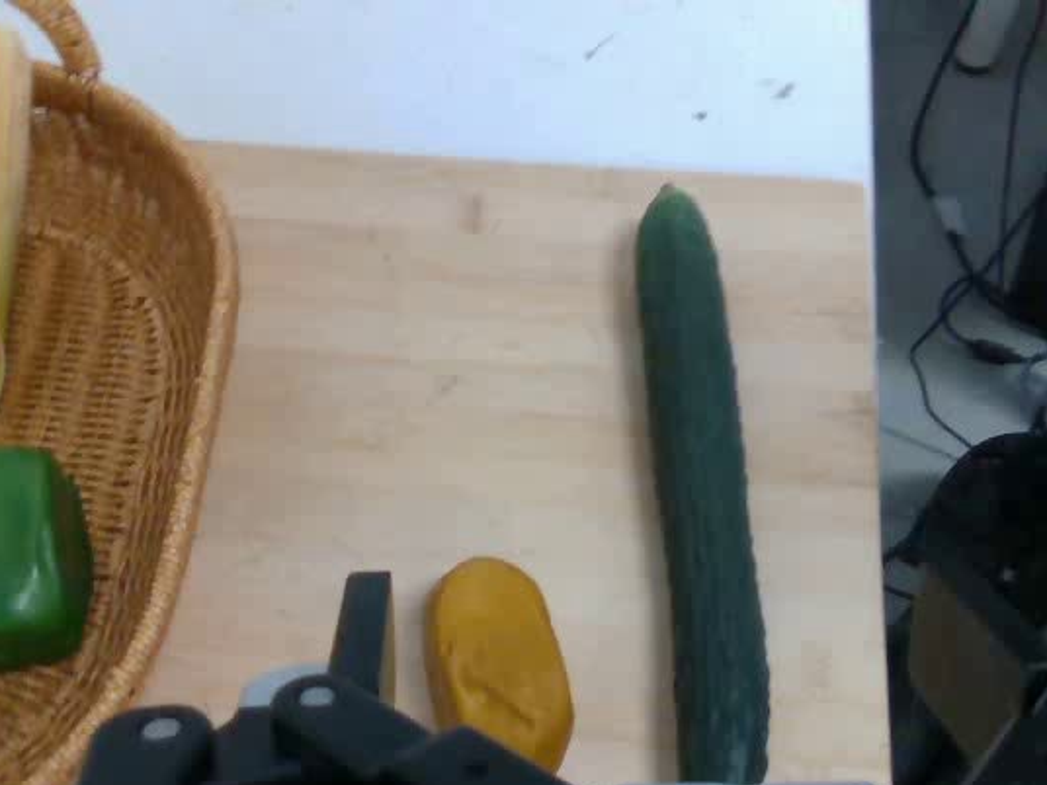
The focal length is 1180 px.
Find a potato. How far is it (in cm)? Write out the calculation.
Location: (499, 662)
Opposite edges: (428, 677), (564, 658)
Size in the image = √((564 − 428)² + (677 − 658)²) = 137 px
True size ≈ 5.1 cm
Depth = focal length × true size ÷ size in the image = 1180 × 5.1 ÷ 137 = 43.9 cm
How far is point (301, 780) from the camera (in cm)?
12.9
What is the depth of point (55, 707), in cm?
47.1
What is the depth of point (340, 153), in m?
0.60
